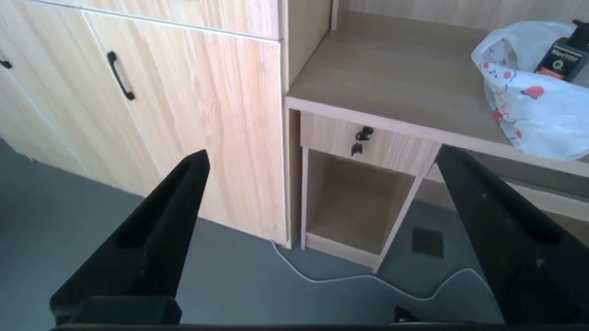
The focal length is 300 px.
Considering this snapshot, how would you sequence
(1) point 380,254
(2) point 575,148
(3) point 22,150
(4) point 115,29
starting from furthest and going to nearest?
(3) point 22,150
(1) point 380,254
(4) point 115,29
(2) point 575,148

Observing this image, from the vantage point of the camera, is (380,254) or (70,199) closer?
(380,254)

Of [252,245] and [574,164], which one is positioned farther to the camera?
[252,245]

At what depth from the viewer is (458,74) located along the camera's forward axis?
2.010 ft

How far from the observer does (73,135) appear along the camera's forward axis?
0.91m

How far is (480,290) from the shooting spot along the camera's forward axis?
0.93 m

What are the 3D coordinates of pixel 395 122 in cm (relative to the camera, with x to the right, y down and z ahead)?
(17.3, -8.5, 52.6)

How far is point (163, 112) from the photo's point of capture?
693 millimetres

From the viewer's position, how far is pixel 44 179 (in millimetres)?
1168

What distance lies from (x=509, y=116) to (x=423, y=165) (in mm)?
159

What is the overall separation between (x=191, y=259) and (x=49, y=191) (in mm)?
637

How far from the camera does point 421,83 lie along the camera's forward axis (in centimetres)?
59.3

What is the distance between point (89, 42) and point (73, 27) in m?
0.04

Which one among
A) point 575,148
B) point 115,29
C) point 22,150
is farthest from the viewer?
point 22,150

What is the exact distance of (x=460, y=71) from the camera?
62.0cm

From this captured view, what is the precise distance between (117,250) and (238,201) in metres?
0.80

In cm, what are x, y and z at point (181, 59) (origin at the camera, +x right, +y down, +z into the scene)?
(-21.3, -21.2, 57.2)

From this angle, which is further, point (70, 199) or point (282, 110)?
point (70, 199)

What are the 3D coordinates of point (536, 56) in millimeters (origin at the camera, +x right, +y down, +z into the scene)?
(456, -218, 575)

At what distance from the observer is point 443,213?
3.560 feet

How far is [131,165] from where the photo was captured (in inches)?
36.25

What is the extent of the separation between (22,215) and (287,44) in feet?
3.83

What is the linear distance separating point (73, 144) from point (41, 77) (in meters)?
0.26
